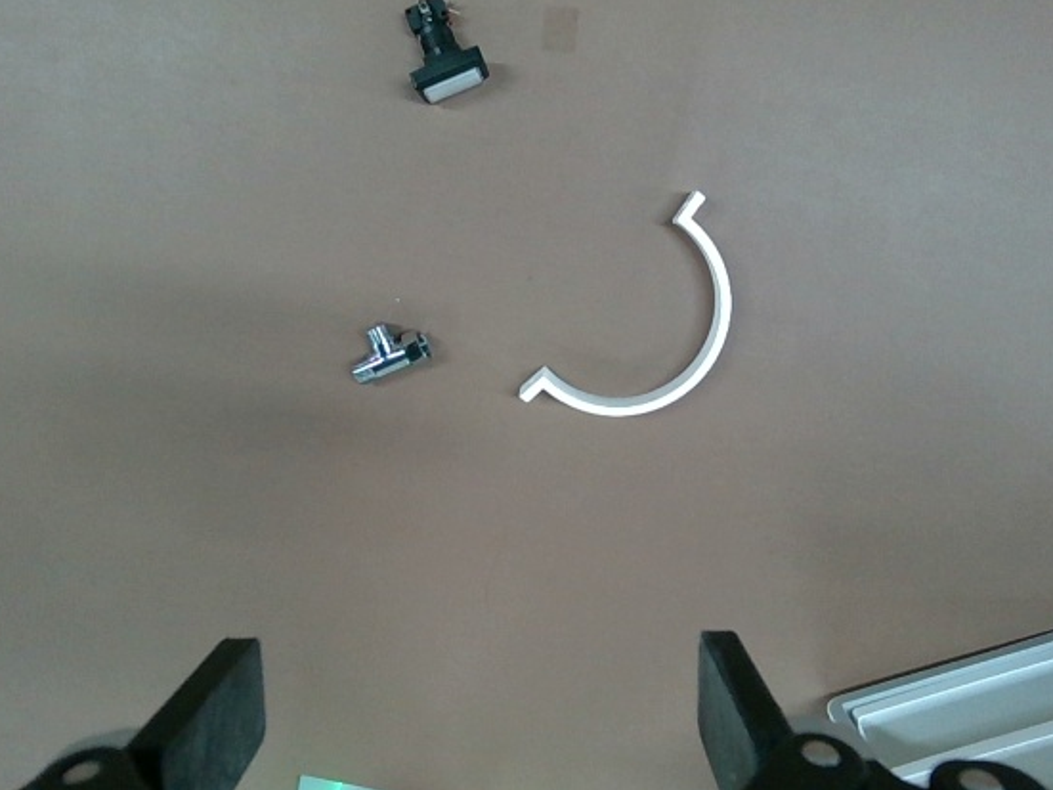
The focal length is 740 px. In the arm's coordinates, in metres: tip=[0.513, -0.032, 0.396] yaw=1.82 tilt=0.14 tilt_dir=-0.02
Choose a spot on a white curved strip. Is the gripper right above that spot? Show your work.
White curved strip: at (545, 381)
Going straight down, the gripper lands at: (537, 337)
Error right in the picture ≈ 0.005 m
Error up in the picture ≈ -0.031 m
Picture right, in the arm's axes = (cos(yaw), sin(yaw)) = (cos(1.82), sin(1.82)) = (-0.247, 0.969)
Picture up, in the arm's axes = (-sin(yaw), cos(yaw)) = (-0.969, -0.247)
Move = error right × picture right + error up × picture up = 0.005 × (-0.247, 0.969) + (-0.031) × (-0.969, -0.247) = (0.029, 0.013) m
Target = tip + move = (0.513, -0.032) + (0.029, 0.013) = (0.542, -0.019) m
Length of the move = √(0.029² + 0.013²) = 0.032 m
Lined up (within 0.02 m)? 0.032 ≥ 0.02, so no
